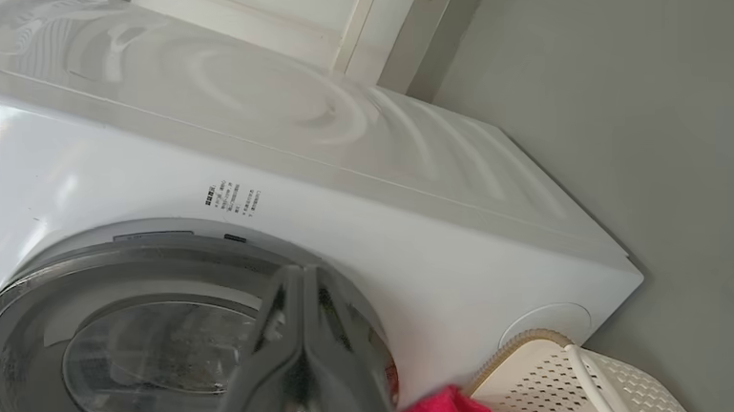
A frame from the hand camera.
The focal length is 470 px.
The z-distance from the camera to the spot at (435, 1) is 126.6 centimeters.
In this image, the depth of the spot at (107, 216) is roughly 42.2 centimeters.
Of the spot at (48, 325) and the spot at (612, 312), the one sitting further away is the spot at (612, 312).
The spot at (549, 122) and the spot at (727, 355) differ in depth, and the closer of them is the spot at (727, 355).
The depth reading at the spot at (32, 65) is 42.6 centimeters.
